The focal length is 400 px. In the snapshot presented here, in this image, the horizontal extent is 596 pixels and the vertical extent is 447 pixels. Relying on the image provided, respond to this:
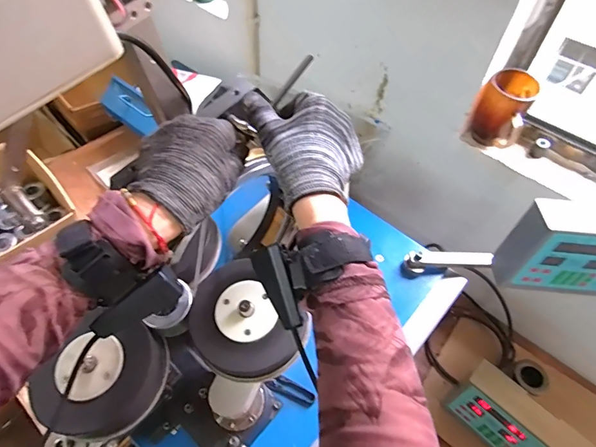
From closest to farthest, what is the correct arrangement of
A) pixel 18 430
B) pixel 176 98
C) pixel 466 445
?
pixel 176 98 → pixel 466 445 → pixel 18 430

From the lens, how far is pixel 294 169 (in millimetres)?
315

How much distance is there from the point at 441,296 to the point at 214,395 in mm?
407

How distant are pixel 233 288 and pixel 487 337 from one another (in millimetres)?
662

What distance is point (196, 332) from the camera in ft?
1.45

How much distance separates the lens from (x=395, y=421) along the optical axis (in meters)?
0.23

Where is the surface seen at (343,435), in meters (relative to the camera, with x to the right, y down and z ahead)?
(0.028, 0.129, 0.241)

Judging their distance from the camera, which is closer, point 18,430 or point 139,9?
point 139,9

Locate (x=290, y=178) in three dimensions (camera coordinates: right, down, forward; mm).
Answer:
(-6, -35, 313)

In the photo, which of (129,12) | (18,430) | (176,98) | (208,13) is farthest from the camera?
(208,13)

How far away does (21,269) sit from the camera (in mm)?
265

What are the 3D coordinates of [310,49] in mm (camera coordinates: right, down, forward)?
(28, -386, 876)

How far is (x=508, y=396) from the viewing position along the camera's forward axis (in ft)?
2.19

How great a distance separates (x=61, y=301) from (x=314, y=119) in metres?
0.23

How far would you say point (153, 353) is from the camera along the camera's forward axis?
0.42m

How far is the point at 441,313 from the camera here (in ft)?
2.19

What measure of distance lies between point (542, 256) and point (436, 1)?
448 millimetres

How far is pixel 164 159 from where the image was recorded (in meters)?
0.31

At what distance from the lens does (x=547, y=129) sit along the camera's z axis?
0.70 m

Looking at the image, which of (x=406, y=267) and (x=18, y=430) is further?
(x=18, y=430)

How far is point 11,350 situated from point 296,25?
2.712 feet

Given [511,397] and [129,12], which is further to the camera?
[511,397]

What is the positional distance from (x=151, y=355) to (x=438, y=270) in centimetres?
49.3
